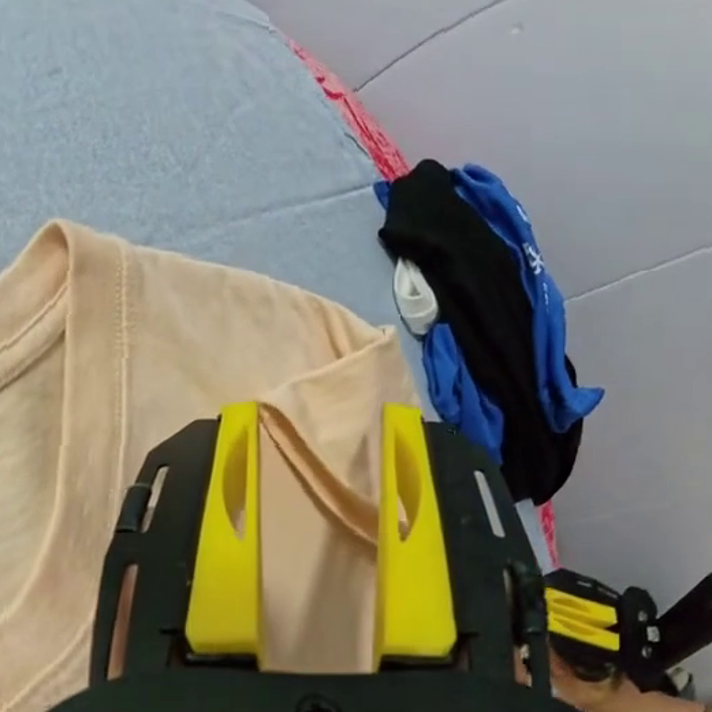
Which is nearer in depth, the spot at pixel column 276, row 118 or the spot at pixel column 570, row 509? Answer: The spot at pixel column 276, row 118.
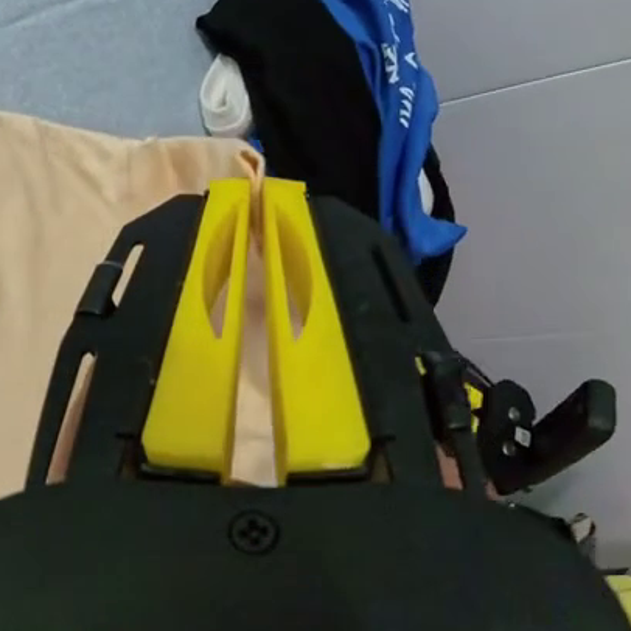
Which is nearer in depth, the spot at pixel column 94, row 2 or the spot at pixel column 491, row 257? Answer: The spot at pixel column 94, row 2.
